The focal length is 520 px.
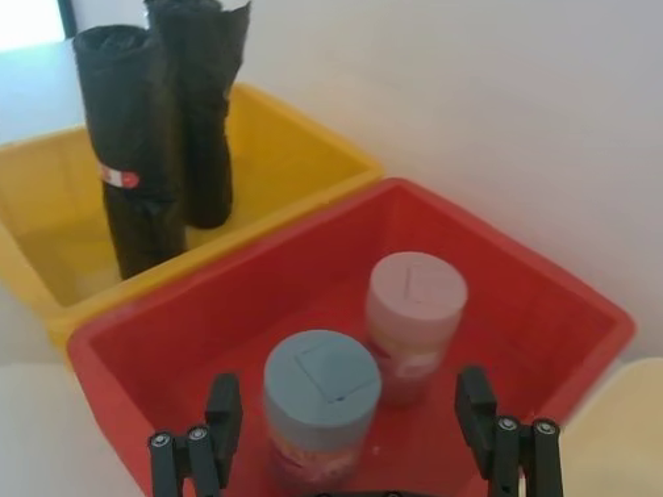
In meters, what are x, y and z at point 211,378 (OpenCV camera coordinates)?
(-0.070, 0.075, 0.296)

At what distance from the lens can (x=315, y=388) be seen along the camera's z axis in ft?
0.686

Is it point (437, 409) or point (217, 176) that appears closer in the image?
point (437, 409)

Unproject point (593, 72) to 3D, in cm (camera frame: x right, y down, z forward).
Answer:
(15.1, -10.1, 30.1)

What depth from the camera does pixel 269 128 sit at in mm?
415

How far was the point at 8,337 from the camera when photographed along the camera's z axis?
0.991 ft

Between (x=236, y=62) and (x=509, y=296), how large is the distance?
22.8 centimetres

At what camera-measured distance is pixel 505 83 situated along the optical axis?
33.8cm

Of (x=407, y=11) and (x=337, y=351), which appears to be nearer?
(x=337, y=351)

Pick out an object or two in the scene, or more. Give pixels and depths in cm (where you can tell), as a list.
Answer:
- yellow bin [286, 150]: 41.0 cm
- garbage bag [133, 125]: 27.5 cm
- narrow red-and-white label band [116, 176]

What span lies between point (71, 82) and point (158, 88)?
298mm

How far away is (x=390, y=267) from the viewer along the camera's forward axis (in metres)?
0.268

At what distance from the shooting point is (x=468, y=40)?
34.4 centimetres

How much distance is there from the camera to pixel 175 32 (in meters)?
0.286

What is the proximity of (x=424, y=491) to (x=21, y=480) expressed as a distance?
20.1 cm

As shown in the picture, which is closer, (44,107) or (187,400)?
(187,400)

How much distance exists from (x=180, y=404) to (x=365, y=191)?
17.6 centimetres

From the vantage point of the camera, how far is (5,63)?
52.1cm
